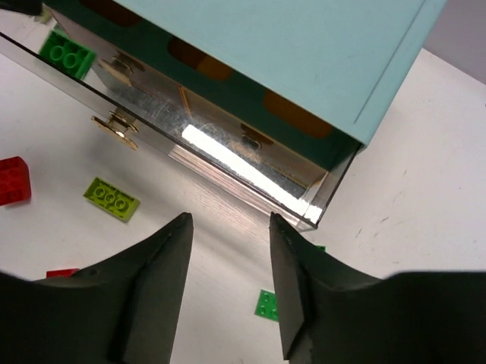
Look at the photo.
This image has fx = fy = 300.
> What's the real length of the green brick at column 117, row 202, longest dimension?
2.8 inches.
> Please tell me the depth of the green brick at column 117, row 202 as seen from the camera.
15.5 inches.
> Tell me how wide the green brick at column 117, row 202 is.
1.3 inches.
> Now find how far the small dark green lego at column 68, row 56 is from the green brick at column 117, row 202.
7.7 inches.
